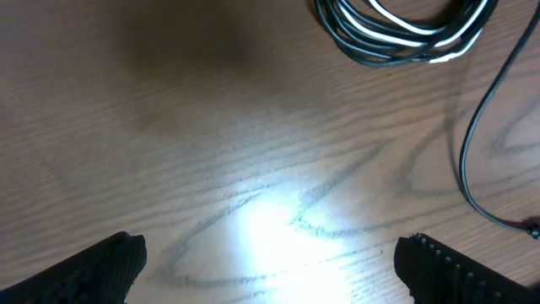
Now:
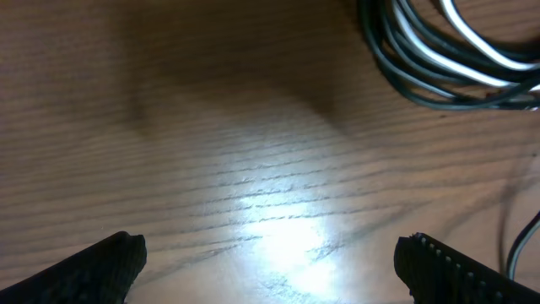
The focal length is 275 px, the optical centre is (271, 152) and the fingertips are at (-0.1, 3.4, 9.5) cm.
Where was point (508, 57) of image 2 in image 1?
[419, 27]
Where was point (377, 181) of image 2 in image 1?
[354, 127]
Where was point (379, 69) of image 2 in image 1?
[339, 48]
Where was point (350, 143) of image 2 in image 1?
[329, 103]
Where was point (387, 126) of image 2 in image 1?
[353, 86]
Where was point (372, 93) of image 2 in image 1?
[338, 65]
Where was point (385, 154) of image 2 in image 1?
[355, 107]
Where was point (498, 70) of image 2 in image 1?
[413, 36]
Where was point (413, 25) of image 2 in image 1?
[354, 16]
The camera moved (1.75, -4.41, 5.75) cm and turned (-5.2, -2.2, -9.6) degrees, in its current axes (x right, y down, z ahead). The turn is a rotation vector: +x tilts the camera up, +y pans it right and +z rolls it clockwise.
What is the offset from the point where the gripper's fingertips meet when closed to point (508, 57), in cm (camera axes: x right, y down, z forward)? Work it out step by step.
Same point in image 1: (419, 27)
Lens distortion: small
Without the rotation = (419, 27) rotated by (5.2, 2.2, 9.6) degrees = (462, 22)
Parallax in x = 462 - 508 = -46 px
Pixels from centre = 462 - 271 = 191 px
Depth = (focal length · move right - pixels from centre · move ahead) / parallax = (275 · 1.75 - 191 · 5.75) / (-46) = (481.25 - 1098.25) / (-46) = -617 / (-46) = 13.4 cm
Right of the camera ≈ 11.7 cm
Down from the camera ≈ -4.7 cm
Offset = (right, down, depth) - fingertips = (11.7, -4.7, 13.4) - (-0.1, 3.4, 9.5) = (11.8, -8.1, 3.9) cm
Would closing now pinch that exact spot? no
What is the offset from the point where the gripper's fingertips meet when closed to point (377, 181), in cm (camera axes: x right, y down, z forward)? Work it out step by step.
Same point in image 1: (354, 127)
Lens distortion: small
Without the rotation = (354, 127) rotated by (5.2, 2.2, 9.6) degrees = (372, 117)
Parallax in y = 117 - 181 = -64 px
Pixels from centre = 117 - 152 = -35 px
Depth = (focal length · move down - pixels from centre · move ahead) / parallax = (275 · (-4.41) - (-35) · 5.75) / (-64) = (-1212.75 - (-201.25)) / (-64) = -1011.5 / (-64) = 15.8 cm
Right of the camera = (x - centre x) · depth / focal length = (377 - 271) · 15.8 / 275 = 6.1 cm
Down from the camera = (y - centre y) · depth / focal length = (181 - 152) · 15.8 / 275 = 1.7 cm
Offset = (right, down, depth) - fingertips = (6.1, 1.7, 15.8) - (-0.1, 3.4, 9.5) = (6.2, -1.7, 6.3) cm
Would closing now pinch that exact spot? no
